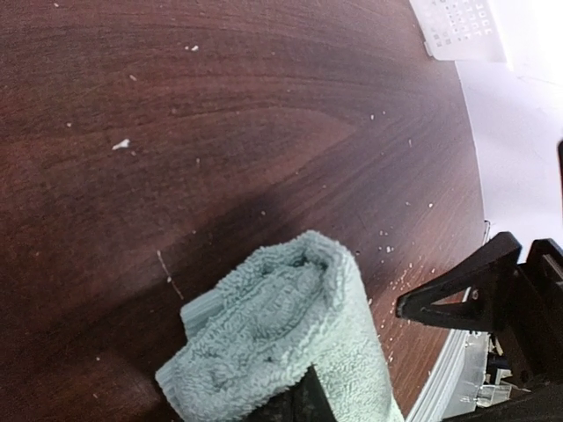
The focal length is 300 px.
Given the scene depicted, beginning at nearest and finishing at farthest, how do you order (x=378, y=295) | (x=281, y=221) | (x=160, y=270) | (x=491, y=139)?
(x=160, y=270)
(x=281, y=221)
(x=378, y=295)
(x=491, y=139)

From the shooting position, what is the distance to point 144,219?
0.084 m

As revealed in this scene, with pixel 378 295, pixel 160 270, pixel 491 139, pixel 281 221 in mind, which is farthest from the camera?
pixel 491 139

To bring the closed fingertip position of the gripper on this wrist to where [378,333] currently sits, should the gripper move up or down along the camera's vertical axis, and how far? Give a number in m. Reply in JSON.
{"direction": "down", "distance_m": 0.024}

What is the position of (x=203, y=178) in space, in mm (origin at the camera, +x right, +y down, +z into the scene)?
(-30, -14, 100)

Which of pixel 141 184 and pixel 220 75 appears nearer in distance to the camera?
pixel 141 184

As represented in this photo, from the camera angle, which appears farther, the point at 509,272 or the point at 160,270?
the point at 509,272

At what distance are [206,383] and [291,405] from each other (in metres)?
0.023

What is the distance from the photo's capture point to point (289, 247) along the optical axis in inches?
3.98

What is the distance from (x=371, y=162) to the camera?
0.183 m

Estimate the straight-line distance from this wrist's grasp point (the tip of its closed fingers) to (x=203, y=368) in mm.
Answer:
34

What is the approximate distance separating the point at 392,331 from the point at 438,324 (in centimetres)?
5.3

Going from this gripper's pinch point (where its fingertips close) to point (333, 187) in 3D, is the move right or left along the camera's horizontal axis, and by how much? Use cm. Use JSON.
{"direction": "right", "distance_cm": 2.2}

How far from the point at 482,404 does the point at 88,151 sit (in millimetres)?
936

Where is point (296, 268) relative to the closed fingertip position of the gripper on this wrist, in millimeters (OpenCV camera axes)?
(1, -37, 2)

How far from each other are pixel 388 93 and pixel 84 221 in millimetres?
220

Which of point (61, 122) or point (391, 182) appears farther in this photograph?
point (391, 182)

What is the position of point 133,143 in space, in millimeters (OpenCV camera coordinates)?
(-48, -24, 82)

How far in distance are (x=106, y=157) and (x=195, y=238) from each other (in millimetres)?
40

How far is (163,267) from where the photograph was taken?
88mm

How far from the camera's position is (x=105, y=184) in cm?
7.5

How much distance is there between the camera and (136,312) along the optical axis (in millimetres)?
80

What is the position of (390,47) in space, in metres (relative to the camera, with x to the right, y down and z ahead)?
(0.091, -0.155, 0.226)

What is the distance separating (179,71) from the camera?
0.092 meters

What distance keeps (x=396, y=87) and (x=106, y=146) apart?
0.746ft

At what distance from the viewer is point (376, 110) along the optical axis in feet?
0.637

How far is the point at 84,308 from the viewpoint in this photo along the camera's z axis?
69 mm
